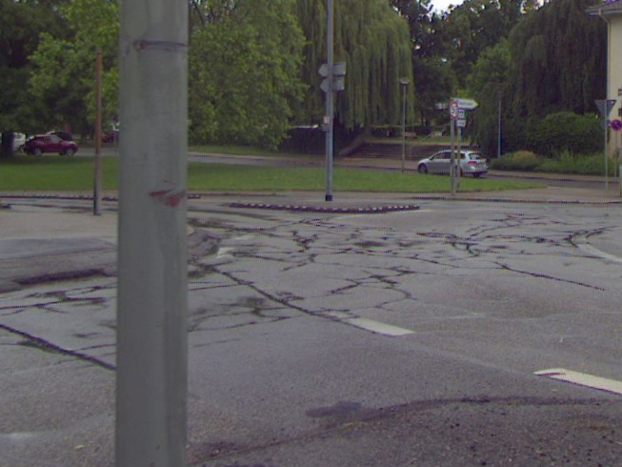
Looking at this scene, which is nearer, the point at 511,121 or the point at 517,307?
the point at 517,307

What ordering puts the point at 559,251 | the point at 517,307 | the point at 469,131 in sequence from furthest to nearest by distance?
1. the point at 469,131
2. the point at 559,251
3. the point at 517,307

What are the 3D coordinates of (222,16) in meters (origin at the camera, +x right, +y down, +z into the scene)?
(-4.36, -10.22, 45.23)

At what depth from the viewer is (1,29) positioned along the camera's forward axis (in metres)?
57.1

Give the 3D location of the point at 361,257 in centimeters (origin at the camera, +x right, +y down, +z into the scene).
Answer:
(66, 29, 1246)

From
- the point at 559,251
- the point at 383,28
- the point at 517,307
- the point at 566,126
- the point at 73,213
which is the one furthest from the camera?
the point at 383,28

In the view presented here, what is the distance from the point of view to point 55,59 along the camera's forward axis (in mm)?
48201

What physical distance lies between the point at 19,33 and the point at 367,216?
51.0 m

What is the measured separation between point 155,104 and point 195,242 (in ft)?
37.9

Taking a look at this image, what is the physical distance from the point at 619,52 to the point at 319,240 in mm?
43126

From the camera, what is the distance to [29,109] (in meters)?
57.3

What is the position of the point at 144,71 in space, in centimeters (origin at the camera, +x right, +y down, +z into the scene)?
(-41, -38, 226)

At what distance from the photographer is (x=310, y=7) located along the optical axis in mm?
65814

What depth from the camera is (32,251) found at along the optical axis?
12.0 meters

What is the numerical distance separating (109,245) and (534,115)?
47.4 meters

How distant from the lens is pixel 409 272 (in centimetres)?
1098

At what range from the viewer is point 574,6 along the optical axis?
185 feet

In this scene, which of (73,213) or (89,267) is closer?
(89,267)

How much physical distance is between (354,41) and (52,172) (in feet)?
93.9

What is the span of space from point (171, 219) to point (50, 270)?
8497 millimetres

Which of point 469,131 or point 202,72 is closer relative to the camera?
point 202,72

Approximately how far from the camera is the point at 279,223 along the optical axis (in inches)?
691

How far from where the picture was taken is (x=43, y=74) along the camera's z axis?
4749cm
